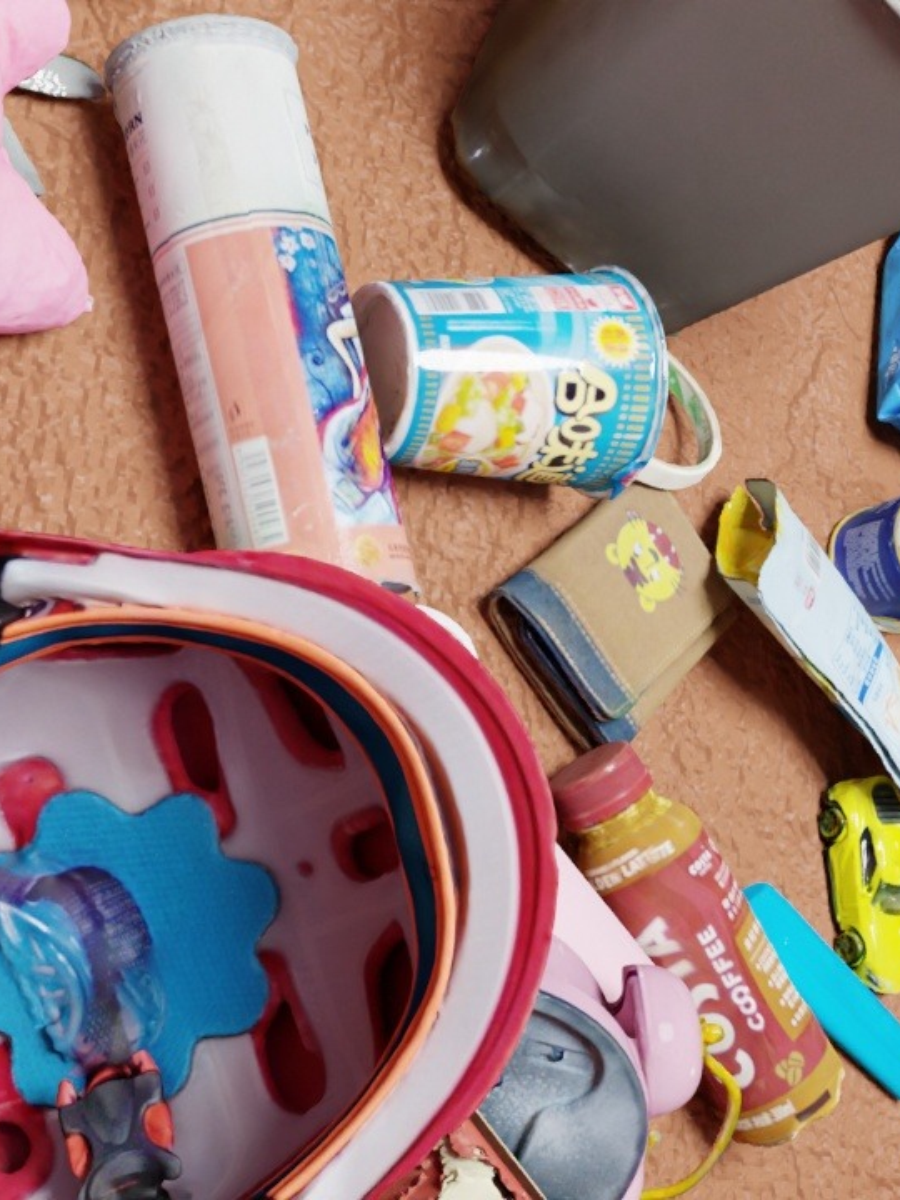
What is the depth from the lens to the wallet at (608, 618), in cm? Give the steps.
Edges: (527, 682), (710, 553)
Real span parallel to the image plane ≈ 9.8 cm
Apparent span = √((710 − 527)² + (682 − 553)²) = 224 px
Focal length ≈ 1530 px
Depth = focal length × real span / apparent span = 1530 × 9.8 / 224 = 66.9 cm
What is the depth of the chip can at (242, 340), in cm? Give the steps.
Edges: (195, 14), (320, 561)
Real span parallel to the image plane ≈ 20.5 cm
Apparent span = √((320 − 195)² + (561 − 14)²) = 561 px
Depth = focal length × real span / apparent span = 1530 × 20.5 / 561 = 55.9 cm
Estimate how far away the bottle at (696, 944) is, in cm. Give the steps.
Edges: (586, 752), (803, 1125)
Real span parallel to the image plane ≈ 17.9 cm
Apparent span = √((803 − 586)² + (1125 − 752)²) = 432 px
Depth = focal length × real span / apparent span = 1530 × 17.9 / 432 = 63.4 cm
